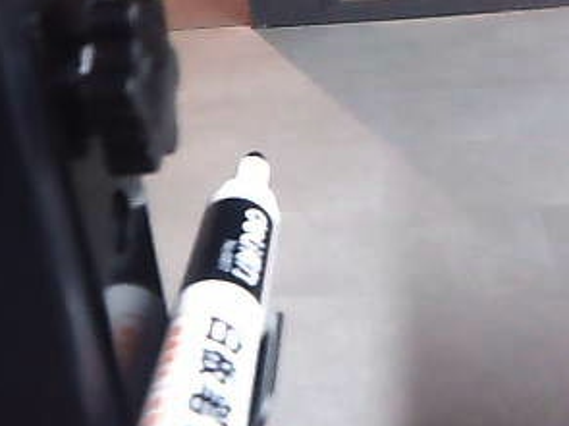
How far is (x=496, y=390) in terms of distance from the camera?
1377mm

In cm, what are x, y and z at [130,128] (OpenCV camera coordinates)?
(-1.9, -1.1, 10.8)

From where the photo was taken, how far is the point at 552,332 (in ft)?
4.86

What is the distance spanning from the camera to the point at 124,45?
0.10 meters

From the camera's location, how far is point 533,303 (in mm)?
1550

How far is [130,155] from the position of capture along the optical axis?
0.11 m

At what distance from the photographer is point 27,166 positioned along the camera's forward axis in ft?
0.34

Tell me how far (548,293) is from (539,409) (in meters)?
0.28

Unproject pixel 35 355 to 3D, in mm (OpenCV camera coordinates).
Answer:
(-33, 19, 116)

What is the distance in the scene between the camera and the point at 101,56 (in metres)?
0.10

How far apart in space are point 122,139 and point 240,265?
0.05 m

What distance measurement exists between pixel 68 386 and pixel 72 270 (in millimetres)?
17

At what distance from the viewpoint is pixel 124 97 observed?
10.4cm

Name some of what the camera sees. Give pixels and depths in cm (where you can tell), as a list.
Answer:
- black knob (118,78): 10.4 cm
- marker pen (205,405)
